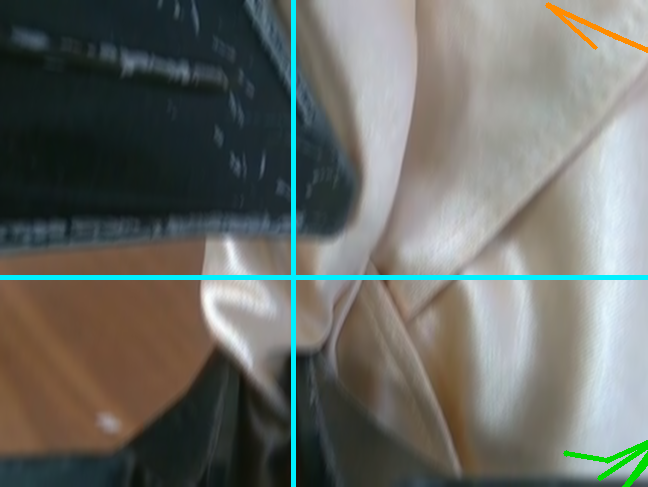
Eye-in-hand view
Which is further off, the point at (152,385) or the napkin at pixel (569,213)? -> The point at (152,385).
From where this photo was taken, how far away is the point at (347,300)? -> About 129 millimeters.
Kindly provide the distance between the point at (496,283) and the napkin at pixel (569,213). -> About 20 millimeters.
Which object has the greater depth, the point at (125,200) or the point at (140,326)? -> The point at (140,326).
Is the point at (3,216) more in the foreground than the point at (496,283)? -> Yes.
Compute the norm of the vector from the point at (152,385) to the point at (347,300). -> About 84 millimeters.
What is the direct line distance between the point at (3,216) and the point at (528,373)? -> About 101 millimeters.
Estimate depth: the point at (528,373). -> About 123 millimeters.
